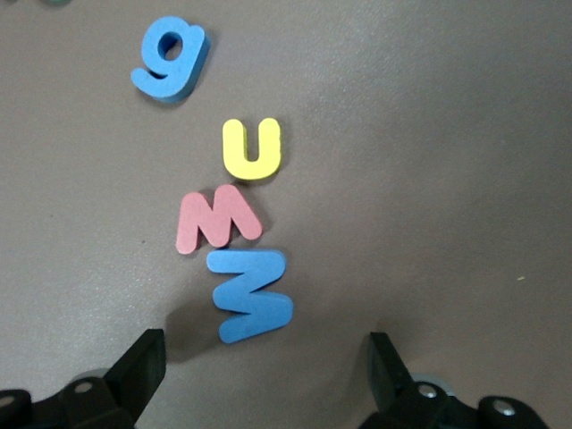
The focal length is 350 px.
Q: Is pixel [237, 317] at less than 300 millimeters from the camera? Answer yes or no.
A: yes
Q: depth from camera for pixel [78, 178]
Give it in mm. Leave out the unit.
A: 149
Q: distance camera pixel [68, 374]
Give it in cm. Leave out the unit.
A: 15.3
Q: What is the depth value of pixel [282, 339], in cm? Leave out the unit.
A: 14.7
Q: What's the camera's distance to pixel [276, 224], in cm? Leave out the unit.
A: 14.5
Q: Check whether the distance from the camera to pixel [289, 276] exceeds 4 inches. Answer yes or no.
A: yes
